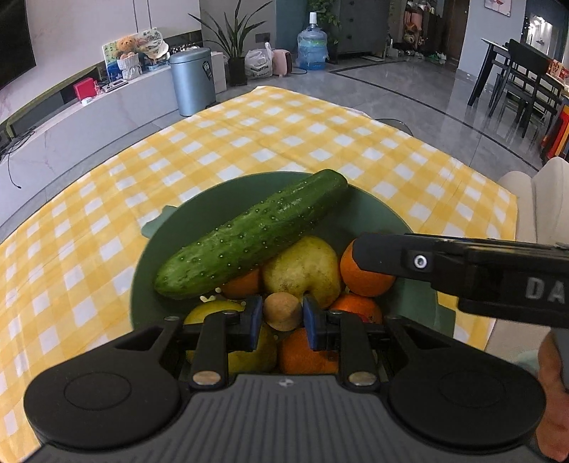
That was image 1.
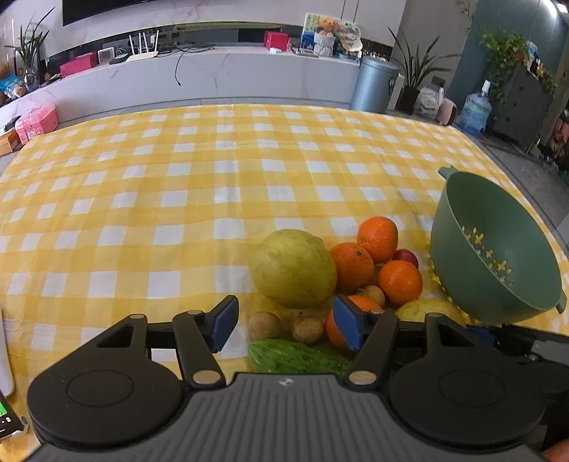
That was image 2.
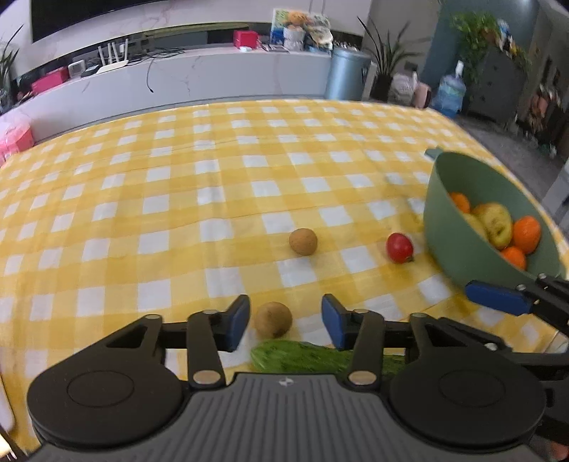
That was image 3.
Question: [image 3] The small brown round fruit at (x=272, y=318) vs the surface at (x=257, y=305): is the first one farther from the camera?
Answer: no

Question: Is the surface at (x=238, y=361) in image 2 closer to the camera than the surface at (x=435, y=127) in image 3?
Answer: yes

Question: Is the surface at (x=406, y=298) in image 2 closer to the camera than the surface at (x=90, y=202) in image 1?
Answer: yes

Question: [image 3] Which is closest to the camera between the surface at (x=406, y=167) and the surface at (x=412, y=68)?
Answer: the surface at (x=406, y=167)

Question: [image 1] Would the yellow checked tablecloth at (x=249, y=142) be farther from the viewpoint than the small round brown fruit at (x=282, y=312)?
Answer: yes

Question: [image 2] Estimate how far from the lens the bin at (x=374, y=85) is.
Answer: 140.0 cm

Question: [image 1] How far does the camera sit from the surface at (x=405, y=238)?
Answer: 11.0 cm

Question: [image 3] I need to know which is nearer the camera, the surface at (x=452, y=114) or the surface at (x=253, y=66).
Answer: the surface at (x=253, y=66)

